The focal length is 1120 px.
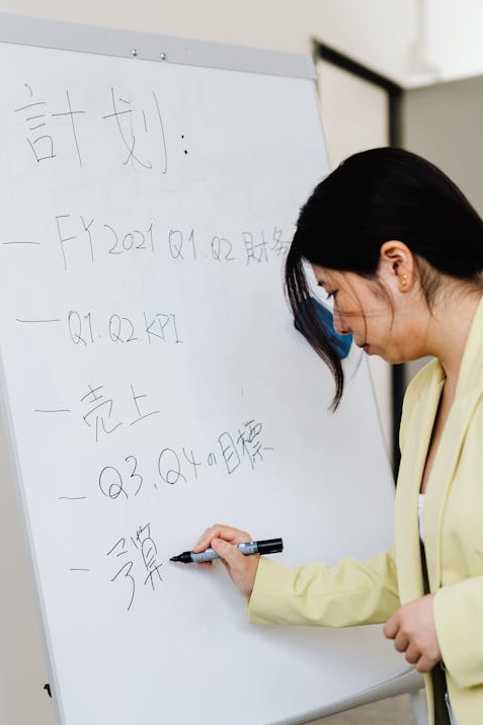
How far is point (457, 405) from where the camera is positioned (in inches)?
49.3

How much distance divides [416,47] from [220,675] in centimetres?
281

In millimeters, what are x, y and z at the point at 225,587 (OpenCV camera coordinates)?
(-23, 316, 1558)

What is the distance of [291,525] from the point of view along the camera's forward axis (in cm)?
166

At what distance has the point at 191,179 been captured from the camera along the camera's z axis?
5.48 ft

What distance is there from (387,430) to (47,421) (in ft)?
7.64

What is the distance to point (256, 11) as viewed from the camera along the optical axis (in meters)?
2.68

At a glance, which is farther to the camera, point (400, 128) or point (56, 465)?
point (400, 128)

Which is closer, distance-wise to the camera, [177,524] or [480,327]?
[480,327]

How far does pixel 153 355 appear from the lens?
1.56m

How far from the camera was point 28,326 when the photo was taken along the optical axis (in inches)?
56.5

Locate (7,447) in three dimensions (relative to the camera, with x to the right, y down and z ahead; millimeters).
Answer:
(-391, 141, 1863)

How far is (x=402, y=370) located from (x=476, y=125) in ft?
2.67

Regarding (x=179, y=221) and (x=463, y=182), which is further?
(x=463, y=182)

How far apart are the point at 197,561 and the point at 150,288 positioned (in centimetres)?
39

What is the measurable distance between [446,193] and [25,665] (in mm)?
1113

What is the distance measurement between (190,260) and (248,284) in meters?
0.11

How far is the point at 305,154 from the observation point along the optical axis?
6.00 ft

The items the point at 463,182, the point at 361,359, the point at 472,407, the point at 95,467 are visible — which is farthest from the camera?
the point at 463,182

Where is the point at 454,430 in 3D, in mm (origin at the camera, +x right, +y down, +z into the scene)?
(235, 76, 1240)

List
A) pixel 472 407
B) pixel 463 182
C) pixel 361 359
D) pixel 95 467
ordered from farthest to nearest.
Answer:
1. pixel 463 182
2. pixel 361 359
3. pixel 95 467
4. pixel 472 407

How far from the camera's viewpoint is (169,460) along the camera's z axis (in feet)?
5.04

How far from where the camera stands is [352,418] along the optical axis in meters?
1.80
